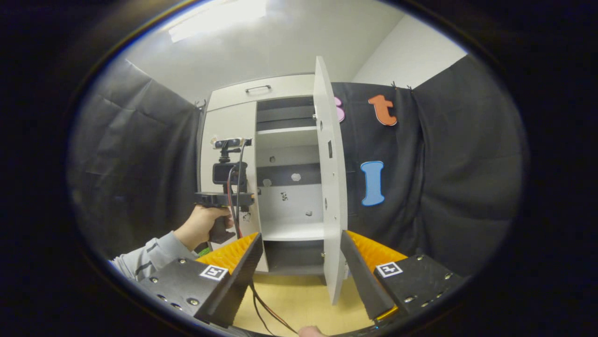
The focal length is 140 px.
- What distance is the point at (x=312, y=237) from the camera at?
(a) 16.6 inches
(b) 29.1 inches
- (a) 16.6 inches
- So how far is the point at (x=266, y=127) from the point at (x=356, y=274)?
(a) 27.6 inches
(b) 12.7 inches
(c) 60.4 inches
- (a) 27.6 inches
- How much further from the lens than the point at (x=277, y=262) is the point at (x=292, y=223)?
(a) 11.2 inches
(b) 3.5 inches
(c) 7.6 inches
(d) 5.2 inches
- (d) 5.2 inches
- Does the point at (x=295, y=84) lie beyond 30 inches of the camera?
(a) No
(b) Yes
- (a) No
- what's the real distance the point at (x=312, y=237) to the point at (x=292, y=223)
(a) 3.6 inches
(b) 7.9 inches
- (b) 7.9 inches
